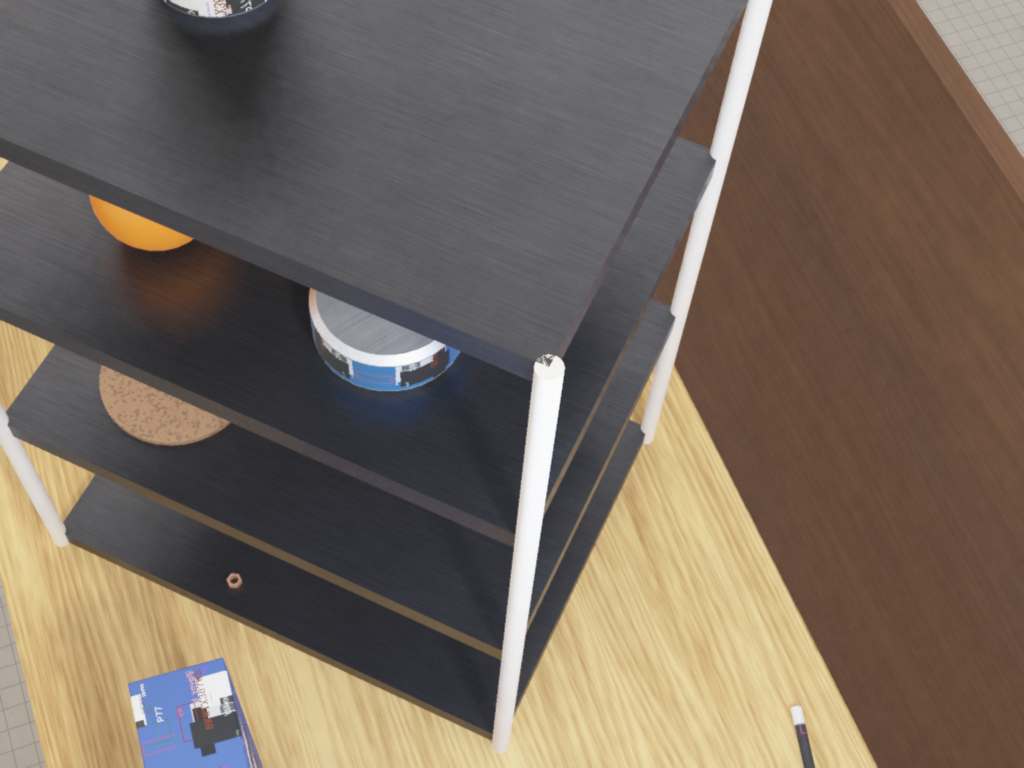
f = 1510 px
I need the actual distance from point x=542, y=534 to point x=844, y=679, not the on-screen one. Answer in meters. Return JSON.
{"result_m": 0.723}

I'd like the distance from the camera to point x=844, y=679. Answer in meters. Return JSON.
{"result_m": 1.581}

How long would a straight line from point x=506, y=413 to point x=322, y=582 be in meters? Return JSON.
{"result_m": 0.377}

Please verify whether the lens is less than 1m from point x=506, y=413. Return JSON.
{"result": true}

Depth estimate for point x=322, y=582, please. Answer in meters. Return JSON.
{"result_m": 1.138}

Does point x=635, y=52 fall at a range of less than 1.2m from the camera? Return JSON.
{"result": true}

Distance of point x=823, y=46 relative to point x=635, y=52 in meters? Return JSON.
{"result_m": 0.546}

Give the depth of point x=542, y=534 relative to the camera. Answer in meters. Return JSON.
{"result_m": 0.973}

